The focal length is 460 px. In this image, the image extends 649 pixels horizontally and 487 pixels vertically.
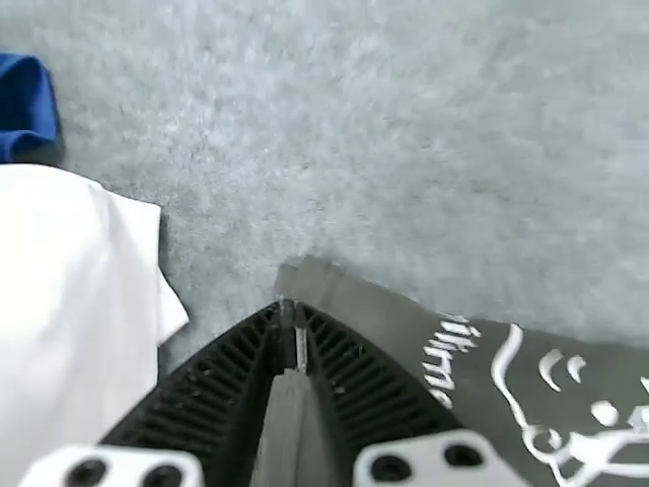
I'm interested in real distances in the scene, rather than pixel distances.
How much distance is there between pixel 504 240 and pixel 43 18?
0.770 feet

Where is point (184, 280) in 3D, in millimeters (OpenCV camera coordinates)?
(-59, 19, 213)

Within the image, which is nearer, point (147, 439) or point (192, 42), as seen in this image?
point (147, 439)

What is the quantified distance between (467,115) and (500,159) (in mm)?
26

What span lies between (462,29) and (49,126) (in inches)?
7.64

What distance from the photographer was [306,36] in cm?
21.3

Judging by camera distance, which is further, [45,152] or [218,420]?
[45,152]

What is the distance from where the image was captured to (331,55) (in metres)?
0.214

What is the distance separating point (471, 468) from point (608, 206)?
0.644 feet

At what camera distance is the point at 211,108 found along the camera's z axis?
21.1cm

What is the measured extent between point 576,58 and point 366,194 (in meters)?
0.119

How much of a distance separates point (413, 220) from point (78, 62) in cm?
16.9

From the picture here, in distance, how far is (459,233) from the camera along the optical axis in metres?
0.224

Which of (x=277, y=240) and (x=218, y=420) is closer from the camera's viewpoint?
(x=218, y=420)

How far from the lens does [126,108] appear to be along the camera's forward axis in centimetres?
20.9

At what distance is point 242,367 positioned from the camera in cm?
10.4

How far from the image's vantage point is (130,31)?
0.209m

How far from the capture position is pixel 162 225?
0.698ft

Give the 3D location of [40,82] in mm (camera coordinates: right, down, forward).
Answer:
(-121, -69, 205)

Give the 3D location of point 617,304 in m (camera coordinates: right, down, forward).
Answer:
(0.150, 0.033, 0.228)

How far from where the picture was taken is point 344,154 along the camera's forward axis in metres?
0.216
